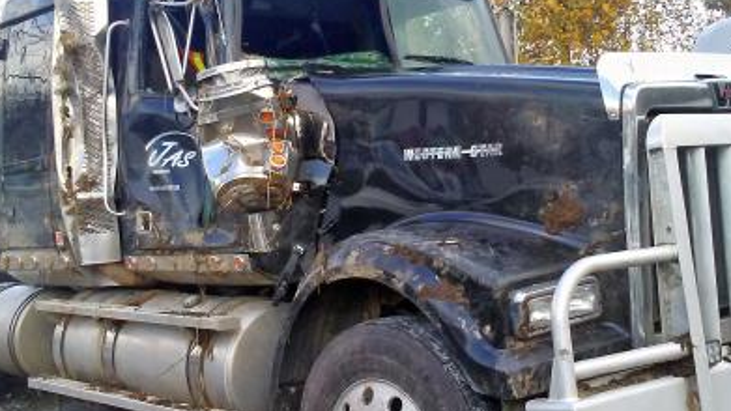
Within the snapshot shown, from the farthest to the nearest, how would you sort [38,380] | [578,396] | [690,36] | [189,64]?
[690,36] > [38,380] > [189,64] > [578,396]

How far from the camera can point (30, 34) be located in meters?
6.35

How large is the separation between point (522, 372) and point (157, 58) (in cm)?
282

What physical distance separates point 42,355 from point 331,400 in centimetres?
300

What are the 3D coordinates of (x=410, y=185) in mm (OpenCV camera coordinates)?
(188, -82, 4356)

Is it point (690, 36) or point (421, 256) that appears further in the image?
point (690, 36)

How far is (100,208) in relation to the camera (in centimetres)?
569

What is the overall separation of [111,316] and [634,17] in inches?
523

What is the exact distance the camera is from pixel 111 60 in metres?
5.62

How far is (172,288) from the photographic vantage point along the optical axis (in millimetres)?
5642

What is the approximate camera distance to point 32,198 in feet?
20.8

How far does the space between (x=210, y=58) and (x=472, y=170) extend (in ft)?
5.10

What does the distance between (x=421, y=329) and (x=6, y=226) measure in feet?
12.7

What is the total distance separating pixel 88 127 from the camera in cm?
568

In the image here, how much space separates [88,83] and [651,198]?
10.9 ft

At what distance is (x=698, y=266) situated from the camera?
3.51 m

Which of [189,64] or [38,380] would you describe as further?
[38,380]

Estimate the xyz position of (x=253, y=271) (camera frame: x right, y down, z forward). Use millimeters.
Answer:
(-521, 308, 4811)

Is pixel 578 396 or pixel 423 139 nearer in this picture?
pixel 578 396

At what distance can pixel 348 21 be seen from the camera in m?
5.11

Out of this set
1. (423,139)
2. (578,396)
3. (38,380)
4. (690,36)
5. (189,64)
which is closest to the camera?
(578,396)

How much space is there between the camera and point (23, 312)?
636 cm

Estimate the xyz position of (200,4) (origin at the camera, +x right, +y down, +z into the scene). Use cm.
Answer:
(-78, -95, 491)
